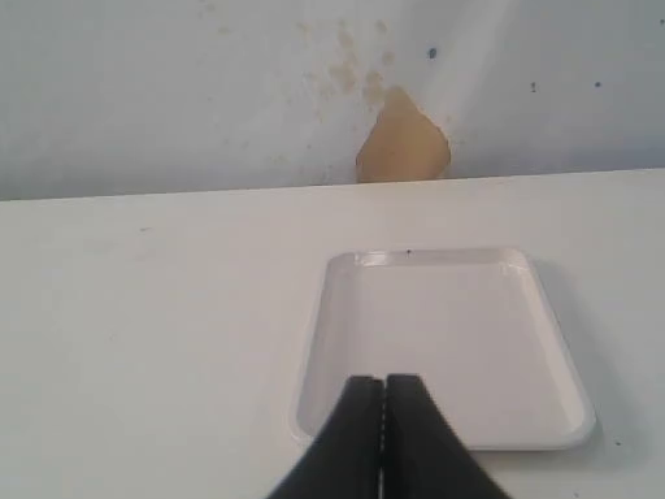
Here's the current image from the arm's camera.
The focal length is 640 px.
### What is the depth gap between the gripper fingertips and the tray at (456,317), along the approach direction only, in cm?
Approx. 32.7 centimeters.

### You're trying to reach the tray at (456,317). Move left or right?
Easy: right.

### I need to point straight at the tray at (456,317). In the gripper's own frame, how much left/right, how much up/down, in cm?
Shift 6.2 centimeters right and 15.0 centimeters down.

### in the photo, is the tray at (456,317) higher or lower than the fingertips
In the photo, the tray at (456,317) appears higher than the fingertips.

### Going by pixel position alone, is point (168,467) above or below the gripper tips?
In the picture, point (168,467) is below the gripper tips.

